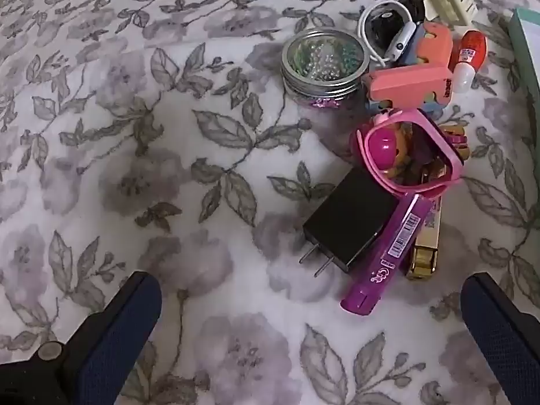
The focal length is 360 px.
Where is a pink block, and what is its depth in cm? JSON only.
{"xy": [411, 81], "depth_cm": 24.4}
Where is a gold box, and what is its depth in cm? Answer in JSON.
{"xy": [426, 256], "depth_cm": 20.5}
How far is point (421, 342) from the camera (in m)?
0.196
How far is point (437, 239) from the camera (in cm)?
20.7
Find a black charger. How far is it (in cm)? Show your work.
Location: (351, 222)
Endpoints: (319, 206), (369, 245)
Apparent size = √((369 − 319)² + (245 − 206)²) = 63 px
Real size ≈ 3.8 cm
Depth = focal length × real size ÷ apparent size = 360 × 3.8 ÷ 63 = 21.7 cm
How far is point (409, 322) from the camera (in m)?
0.202
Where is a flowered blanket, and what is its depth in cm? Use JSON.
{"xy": [79, 135], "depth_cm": 27.7}
